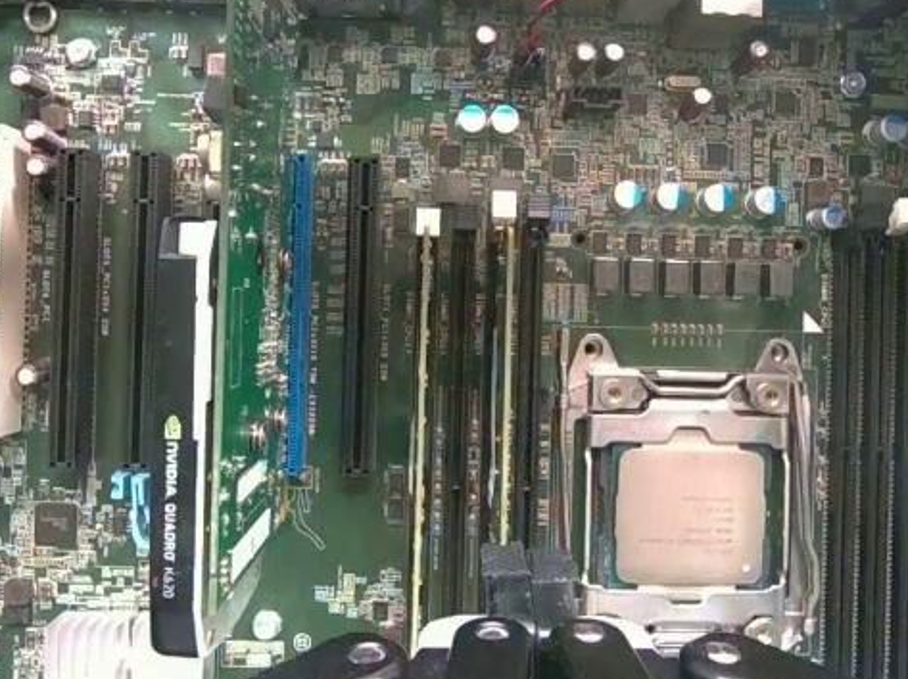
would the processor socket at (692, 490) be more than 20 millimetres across Yes
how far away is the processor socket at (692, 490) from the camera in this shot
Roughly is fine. 218 millimetres
